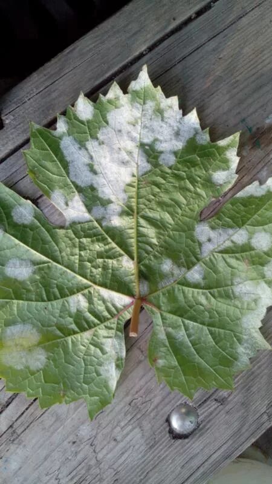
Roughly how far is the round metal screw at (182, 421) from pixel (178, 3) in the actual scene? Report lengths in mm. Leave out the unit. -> 237
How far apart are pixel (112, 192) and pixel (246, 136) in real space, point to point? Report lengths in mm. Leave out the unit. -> 87
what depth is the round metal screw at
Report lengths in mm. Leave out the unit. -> 417
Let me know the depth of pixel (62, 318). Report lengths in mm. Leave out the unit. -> 399
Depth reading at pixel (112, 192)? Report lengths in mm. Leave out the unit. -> 395
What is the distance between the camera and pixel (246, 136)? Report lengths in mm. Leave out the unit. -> 421
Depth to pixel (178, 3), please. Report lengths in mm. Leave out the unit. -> 419
